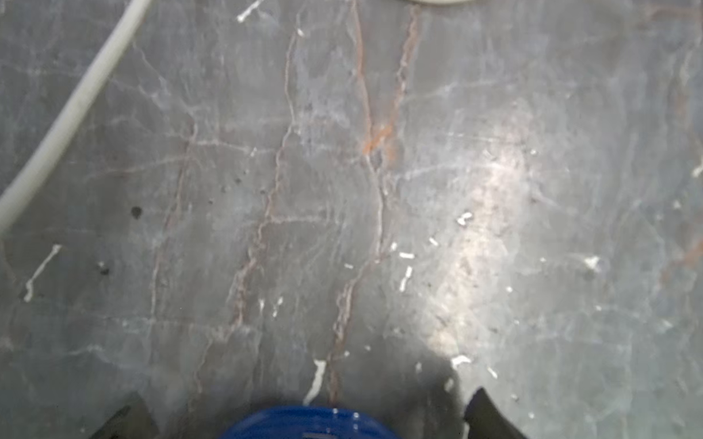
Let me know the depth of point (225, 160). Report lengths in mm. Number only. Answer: 95
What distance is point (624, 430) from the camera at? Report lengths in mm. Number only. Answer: 114
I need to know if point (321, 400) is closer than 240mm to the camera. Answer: Yes.
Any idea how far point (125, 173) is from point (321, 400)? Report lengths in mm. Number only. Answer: 74
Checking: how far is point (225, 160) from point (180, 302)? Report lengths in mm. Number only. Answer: 36
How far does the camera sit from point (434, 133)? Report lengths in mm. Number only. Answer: 103
